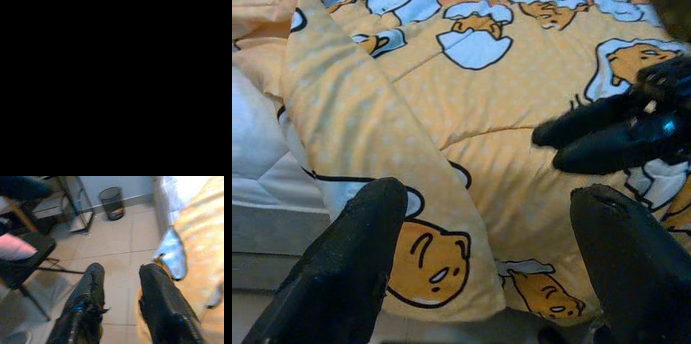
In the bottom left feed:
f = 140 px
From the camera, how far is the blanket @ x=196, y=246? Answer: 0.245m.
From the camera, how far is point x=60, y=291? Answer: 1.024m.
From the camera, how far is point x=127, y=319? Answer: 0.799m.
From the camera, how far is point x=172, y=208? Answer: 0.405m.
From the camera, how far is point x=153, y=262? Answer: 0.349m.
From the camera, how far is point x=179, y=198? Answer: 0.382m.
